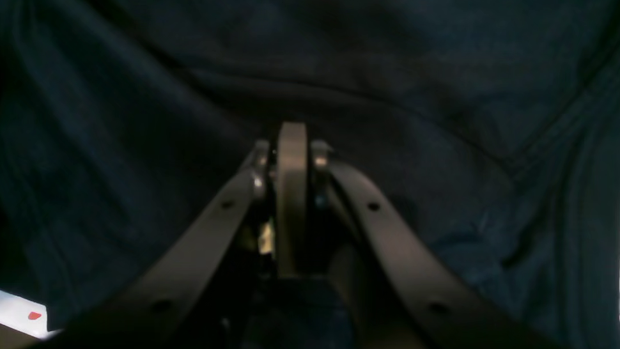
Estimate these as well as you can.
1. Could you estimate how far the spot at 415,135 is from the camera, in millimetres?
I'd estimate 155 mm.
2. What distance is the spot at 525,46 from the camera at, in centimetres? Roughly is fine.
Close to 14 cm.
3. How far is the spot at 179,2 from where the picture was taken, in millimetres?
166 mm, roughly.
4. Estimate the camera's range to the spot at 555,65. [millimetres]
I'd estimate 142 mm.
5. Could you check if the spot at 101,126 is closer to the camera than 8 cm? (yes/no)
no
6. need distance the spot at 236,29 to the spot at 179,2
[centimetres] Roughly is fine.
Around 3 cm.
